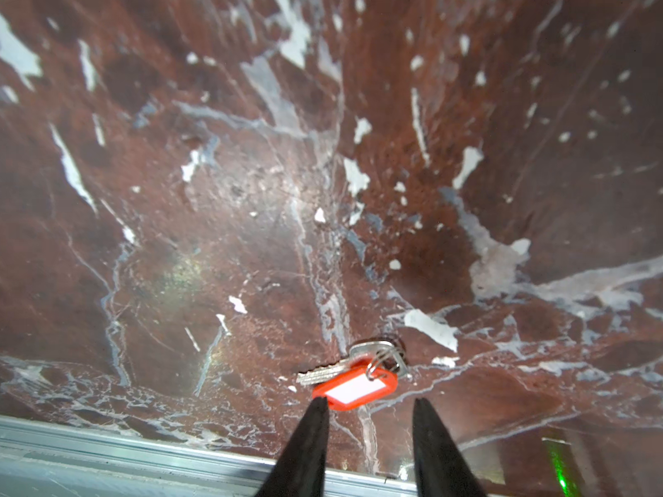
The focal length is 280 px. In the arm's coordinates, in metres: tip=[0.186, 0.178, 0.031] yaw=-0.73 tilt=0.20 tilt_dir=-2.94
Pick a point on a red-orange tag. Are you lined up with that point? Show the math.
Red-orange tag: at (350, 390)
Going straight down, the gripper lands at: (370, 346)
Error right in the picture ≈ -0.008 m
Error up in the picture ≈ -0.027 m
Picture right, in the arm's axes = (cos(yaw), sin(yaw)) = (cos(-0.73), sin(-0.73)) = (0.745, -0.667)
Picture up, in the arm's axes = (-sin(yaw), cos(yaw)) = (0.667, 0.745)
Move = error right · picture right + error up · picture up = -0.008 · (0.745, -0.667) + (-0.027) · (0.667, 0.745) = (-0.024, -0.015) m
New position = tip + move = (0.186, 0.178) + (-0.024, -0.015) = (0.162, 0.163) m
Distance to move = √((-0.024)² + (-0.015)²) = 0.028 m
Lined up (within 0.02 m)? 0.028 ≥ 0.02, so no
